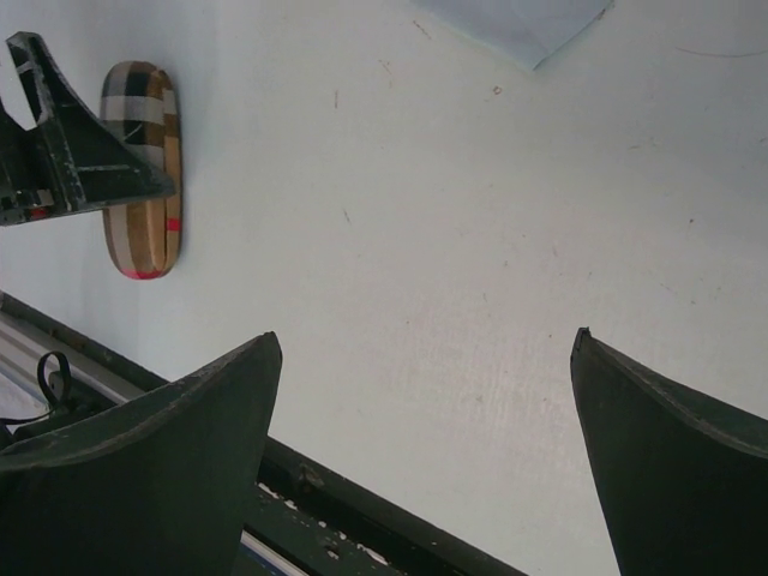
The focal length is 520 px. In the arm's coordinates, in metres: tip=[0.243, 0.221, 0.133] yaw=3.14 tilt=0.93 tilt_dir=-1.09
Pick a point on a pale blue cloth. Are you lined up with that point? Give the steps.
Pale blue cloth: at (516, 24)
Spot straight below the gripper: (559, 301)
Offset right in the image ≈ -0.023 m
Offset up in the image ≈ 0.134 m
Image right, in the arm's axes = (cos(yaw), sin(yaw)) = (cos(3.14), sin(3.14)) = (-1.000, 0.002)
Image up, in the arm's axes = (-sin(yaw), cos(yaw)) = (-0.002, -1.000)
Move = offset right · image right + offset up · image up = -0.023 · (-1.000, 0.002) + 0.134 · (-0.002, -1.000) = (0.023, -0.134) m
Goal = tip + move = (0.243, 0.221) + (0.023, -0.134) = (0.266, 0.087) m
Distance to move = √(0.023² + (-0.134)²) = 0.136 m
Lined up (within 0.02 m)? 0.136 ≥ 0.02, so no
